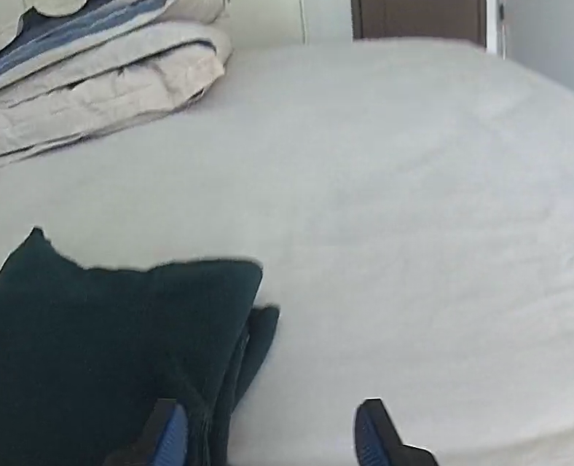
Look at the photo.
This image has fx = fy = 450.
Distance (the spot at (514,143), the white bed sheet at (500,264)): 0.313 meters
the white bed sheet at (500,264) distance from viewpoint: 0.365 meters
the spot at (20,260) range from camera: 0.377 meters
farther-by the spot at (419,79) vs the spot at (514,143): 0.343 meters
